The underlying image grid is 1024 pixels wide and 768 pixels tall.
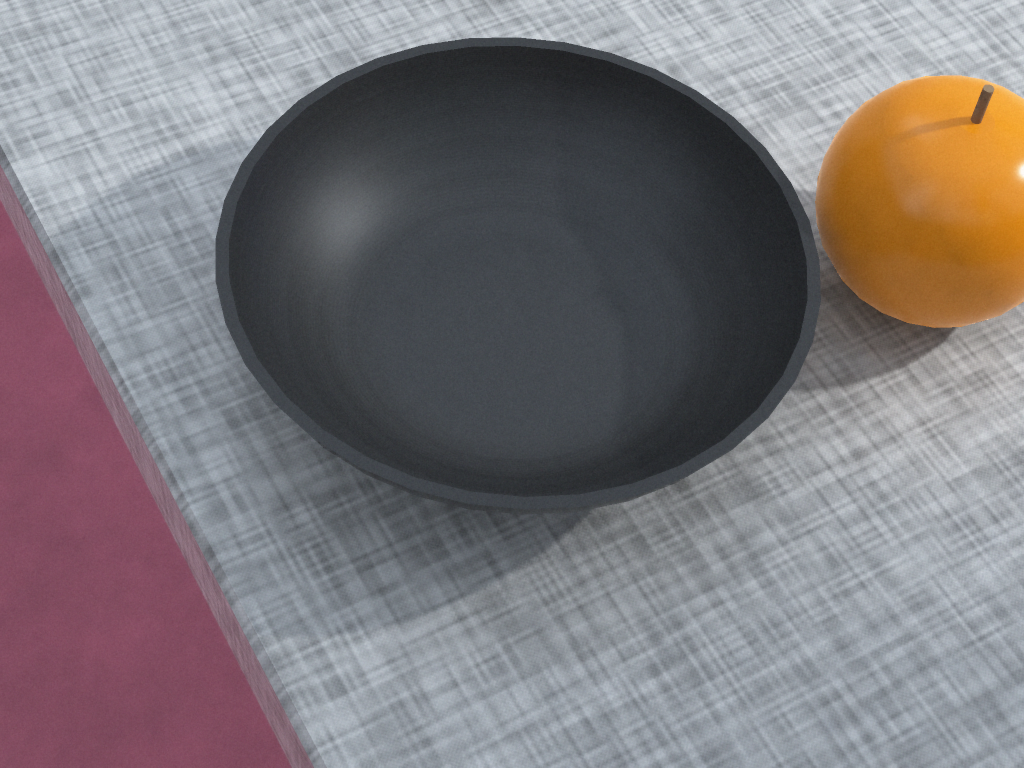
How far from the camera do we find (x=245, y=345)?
0.384 meters

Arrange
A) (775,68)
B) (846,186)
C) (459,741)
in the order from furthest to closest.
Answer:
(775,68) → (846,186) → (459,741)

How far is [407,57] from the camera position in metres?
0.438

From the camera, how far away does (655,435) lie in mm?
407

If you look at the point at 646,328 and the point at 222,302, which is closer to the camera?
the point at 222,302

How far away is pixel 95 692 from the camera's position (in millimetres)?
1134

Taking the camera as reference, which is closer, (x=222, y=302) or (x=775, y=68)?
(x=222, y=302)

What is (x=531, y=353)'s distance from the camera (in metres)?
0.425

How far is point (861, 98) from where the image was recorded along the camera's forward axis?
48.7 cm

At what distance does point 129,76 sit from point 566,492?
0.176m

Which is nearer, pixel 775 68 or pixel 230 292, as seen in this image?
pixel 230 292

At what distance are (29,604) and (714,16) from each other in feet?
2.623

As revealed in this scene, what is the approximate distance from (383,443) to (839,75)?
0.180m

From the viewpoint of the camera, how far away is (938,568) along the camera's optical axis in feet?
1.322

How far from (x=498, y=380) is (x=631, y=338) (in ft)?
0.114

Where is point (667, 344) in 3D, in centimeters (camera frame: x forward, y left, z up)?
(42.9, -3.7, 0.9)

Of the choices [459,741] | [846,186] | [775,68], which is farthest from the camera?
[775,68]

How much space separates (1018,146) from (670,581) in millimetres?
126

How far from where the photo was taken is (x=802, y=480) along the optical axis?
0.414 metres

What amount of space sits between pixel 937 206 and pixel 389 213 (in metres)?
0.132

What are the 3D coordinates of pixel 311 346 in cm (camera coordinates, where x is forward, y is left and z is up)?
(41.3, 4.6, 0.9)

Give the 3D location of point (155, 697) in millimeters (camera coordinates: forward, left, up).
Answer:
(1135, 225, -198)

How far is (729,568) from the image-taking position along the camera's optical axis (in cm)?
39.9
